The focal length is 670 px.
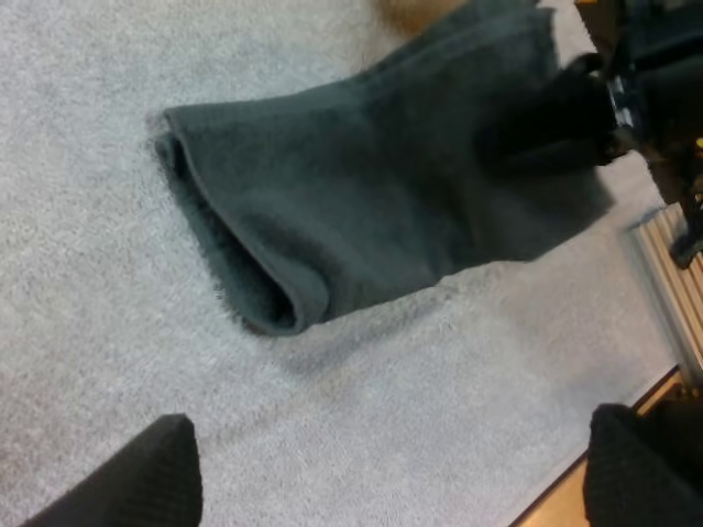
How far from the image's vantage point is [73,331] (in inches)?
12.22

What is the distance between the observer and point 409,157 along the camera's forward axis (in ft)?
1.352

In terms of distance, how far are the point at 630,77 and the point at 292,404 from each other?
0.229 meters

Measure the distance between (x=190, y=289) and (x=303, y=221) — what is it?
0.073 meters

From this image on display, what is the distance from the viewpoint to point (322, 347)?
0.379 m

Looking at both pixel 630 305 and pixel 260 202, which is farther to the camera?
pixel 630 305

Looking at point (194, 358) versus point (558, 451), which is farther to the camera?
point (558, 451)

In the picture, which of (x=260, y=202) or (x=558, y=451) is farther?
(x=558, y=451)

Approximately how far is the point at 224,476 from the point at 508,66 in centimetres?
25.9

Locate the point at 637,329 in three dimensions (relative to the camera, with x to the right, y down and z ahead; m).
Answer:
(0.234, 0.054, 0.546)

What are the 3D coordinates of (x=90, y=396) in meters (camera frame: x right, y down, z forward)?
(-0.118, 0.060, 0.307)

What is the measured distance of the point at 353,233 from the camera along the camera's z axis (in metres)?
0.397

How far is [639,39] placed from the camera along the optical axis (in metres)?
0.293

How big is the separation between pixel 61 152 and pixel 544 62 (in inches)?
9.78

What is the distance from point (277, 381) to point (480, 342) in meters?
0.154

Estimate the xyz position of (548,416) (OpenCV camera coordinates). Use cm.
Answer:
(13.8, 10.7, 46.6)

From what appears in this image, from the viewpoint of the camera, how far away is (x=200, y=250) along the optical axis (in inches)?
13.94

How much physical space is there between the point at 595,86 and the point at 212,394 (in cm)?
23.6

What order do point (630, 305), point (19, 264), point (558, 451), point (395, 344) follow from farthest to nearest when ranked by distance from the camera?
1. point (630, 305)
2. point (558, 451)
3. point (395, 344)
4. point (19, 264)

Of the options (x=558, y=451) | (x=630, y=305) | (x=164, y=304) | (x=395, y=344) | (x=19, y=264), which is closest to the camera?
(x=19, y=264)

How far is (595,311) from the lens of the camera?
52.1 centimetres

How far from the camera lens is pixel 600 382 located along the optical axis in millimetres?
504

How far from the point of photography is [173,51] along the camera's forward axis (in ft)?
1.236
